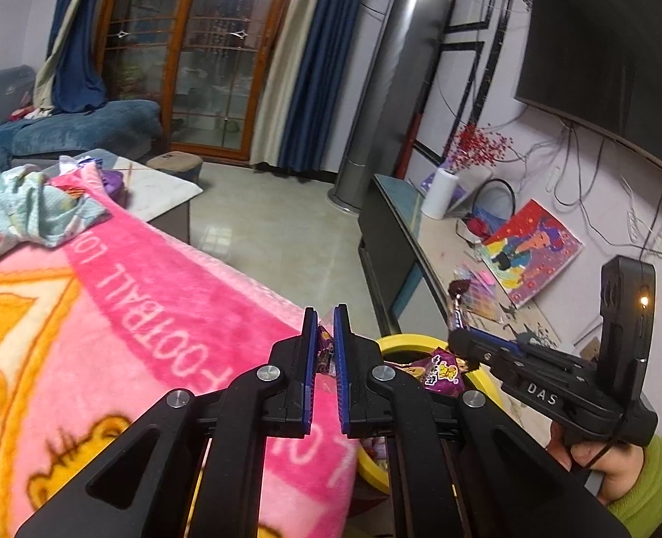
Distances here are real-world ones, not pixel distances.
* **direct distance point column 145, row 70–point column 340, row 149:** 1.86 m.
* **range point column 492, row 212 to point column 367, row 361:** 1.20 m.
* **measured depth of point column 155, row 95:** 1.79 m.
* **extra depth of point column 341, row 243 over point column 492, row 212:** 0.56 m.
